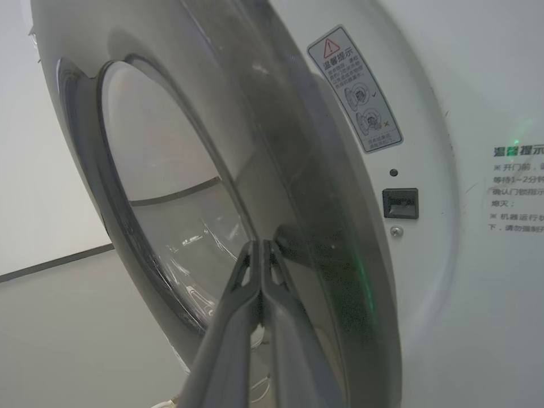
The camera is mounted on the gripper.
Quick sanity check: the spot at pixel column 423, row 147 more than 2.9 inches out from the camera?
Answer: Yes
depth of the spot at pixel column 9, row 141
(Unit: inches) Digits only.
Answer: 48.8
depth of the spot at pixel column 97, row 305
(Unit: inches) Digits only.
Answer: 38.5
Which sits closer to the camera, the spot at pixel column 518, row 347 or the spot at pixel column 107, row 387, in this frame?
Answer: spot at pixel column 518, row 347
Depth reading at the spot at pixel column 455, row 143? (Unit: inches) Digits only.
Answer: 5.1
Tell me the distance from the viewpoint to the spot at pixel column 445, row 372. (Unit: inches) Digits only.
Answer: 6.8
